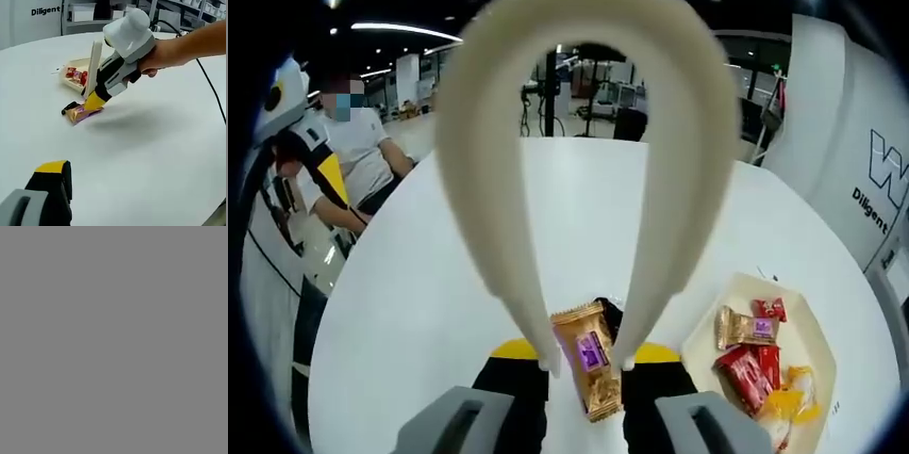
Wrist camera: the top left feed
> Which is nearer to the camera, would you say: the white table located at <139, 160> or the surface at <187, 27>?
The white table located at <139, 160>, by the look of it.
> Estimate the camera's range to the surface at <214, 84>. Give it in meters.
Close to 0.483 m.
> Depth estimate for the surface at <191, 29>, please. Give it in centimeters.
Around 269.8 cm.
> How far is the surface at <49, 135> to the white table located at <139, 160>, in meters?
Roughly 0.193 m.
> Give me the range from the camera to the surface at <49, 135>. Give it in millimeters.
The camera is 295 mm from the surface at <49, 135>.
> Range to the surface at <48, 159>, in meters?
About 0.251 m from the camera.
